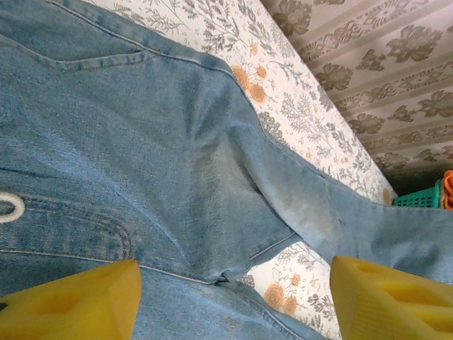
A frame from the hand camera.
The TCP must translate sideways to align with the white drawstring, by 172 mm to the left.
